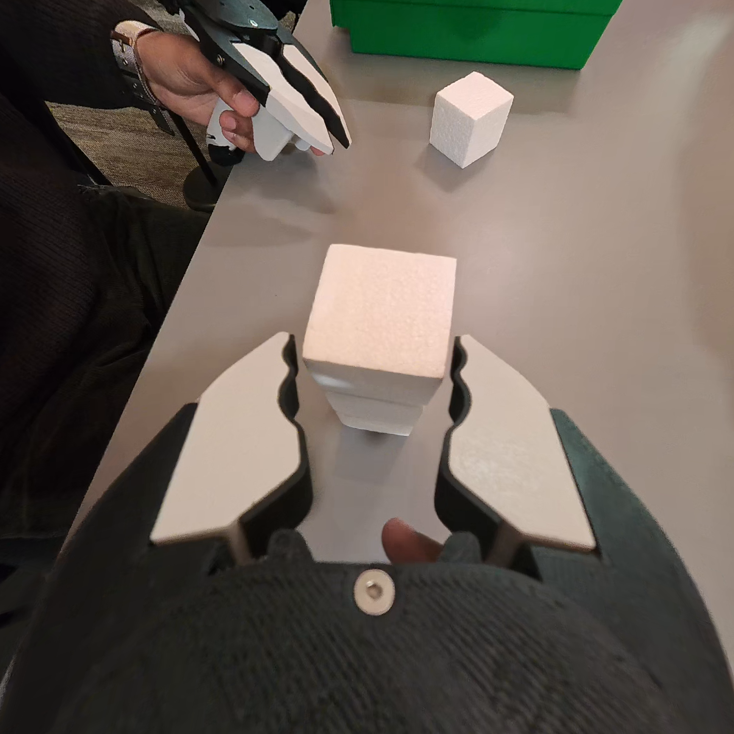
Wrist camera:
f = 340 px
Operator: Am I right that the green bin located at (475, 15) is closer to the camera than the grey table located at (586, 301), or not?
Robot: nope
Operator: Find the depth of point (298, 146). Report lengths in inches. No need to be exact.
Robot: ~13 in
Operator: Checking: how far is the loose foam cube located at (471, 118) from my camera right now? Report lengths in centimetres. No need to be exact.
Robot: ~28 cm
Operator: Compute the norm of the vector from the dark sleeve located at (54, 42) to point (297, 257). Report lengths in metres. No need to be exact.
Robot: ~0.28 m
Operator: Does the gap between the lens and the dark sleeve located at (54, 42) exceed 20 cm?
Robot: yep
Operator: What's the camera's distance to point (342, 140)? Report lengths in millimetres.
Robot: ~285 mm
